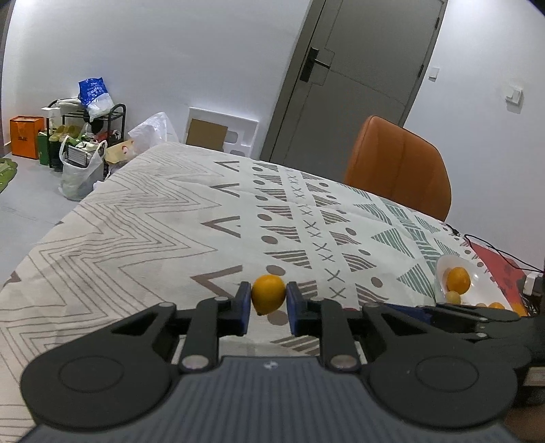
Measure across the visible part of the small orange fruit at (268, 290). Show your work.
True size ≈ 2.3 cm
Edges: (268, 274), (268, 314)
Size in pixels = 314 − 274 = 40 px
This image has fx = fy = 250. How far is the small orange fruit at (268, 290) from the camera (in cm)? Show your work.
Depth = focal length × true size ÷ size in pixels = 250 × 2.3 ÷ 40 = 14.4 cm
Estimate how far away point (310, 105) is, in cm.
147.1
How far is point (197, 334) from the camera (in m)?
0.07
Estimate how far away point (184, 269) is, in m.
0.20
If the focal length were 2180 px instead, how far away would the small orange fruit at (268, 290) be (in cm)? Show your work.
Depth = focal length × true size ÷ size in pixels = 2180 × 2.3 ÷ 40 = 125.3 cm
